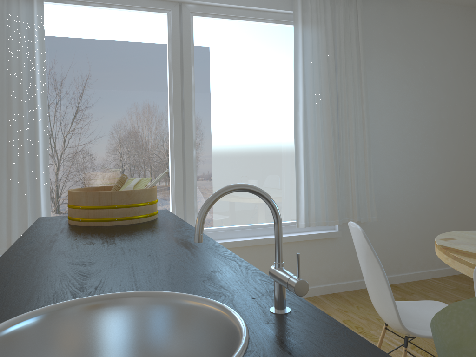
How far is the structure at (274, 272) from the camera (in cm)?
64.1
